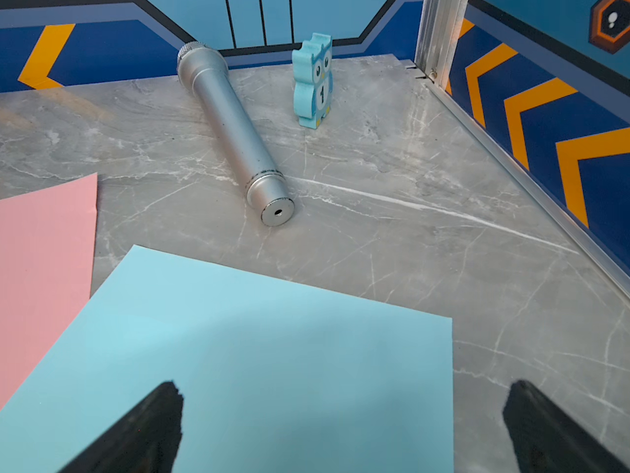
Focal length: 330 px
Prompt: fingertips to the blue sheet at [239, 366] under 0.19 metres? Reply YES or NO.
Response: YES

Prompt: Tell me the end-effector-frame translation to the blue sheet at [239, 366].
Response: 0.057 metres to the left, 0.060 metres down and 0.060 metres forward

